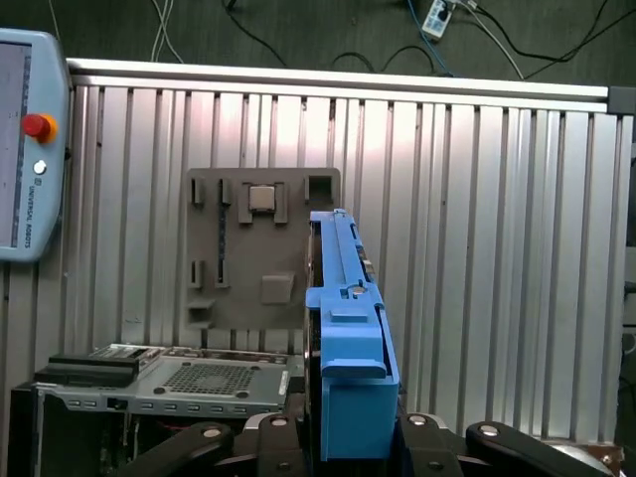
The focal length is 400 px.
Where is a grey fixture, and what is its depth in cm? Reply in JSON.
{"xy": [263, 249], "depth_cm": 53.5}
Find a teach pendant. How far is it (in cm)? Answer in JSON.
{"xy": [30, 149], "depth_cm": 50.1}
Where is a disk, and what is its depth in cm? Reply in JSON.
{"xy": [348, 339], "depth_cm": 10.9}
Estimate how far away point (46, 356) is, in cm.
54.2
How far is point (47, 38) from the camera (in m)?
0.498
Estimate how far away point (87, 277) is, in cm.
54.2
